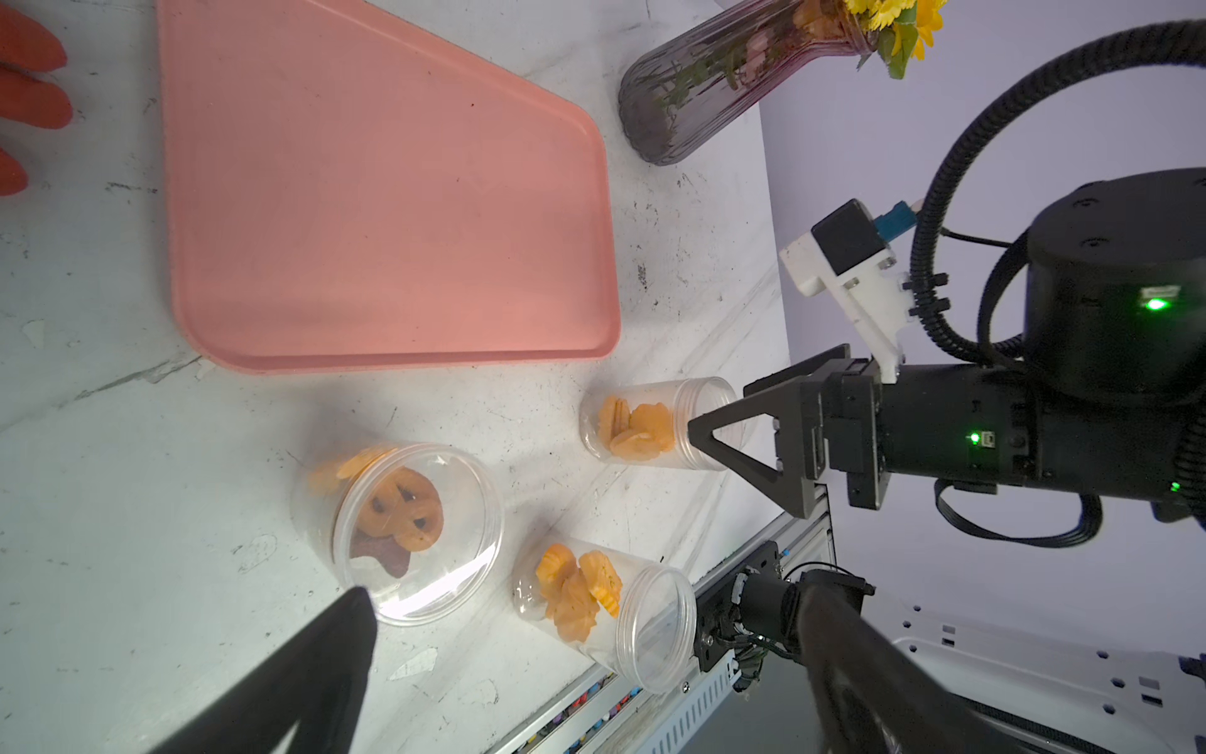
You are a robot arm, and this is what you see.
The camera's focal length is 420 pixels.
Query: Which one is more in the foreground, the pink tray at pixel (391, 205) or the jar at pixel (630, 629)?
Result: the jar
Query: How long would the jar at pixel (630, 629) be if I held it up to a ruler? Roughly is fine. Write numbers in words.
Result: fourteen centimetres
